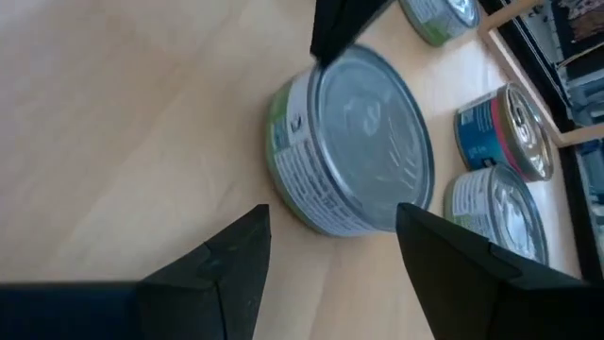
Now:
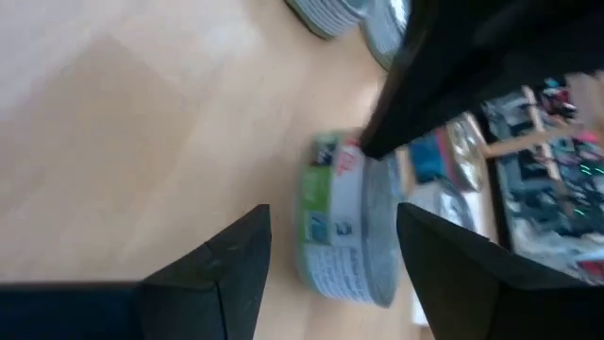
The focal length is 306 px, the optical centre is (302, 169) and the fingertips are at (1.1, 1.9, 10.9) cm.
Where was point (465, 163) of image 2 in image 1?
[529, 147]
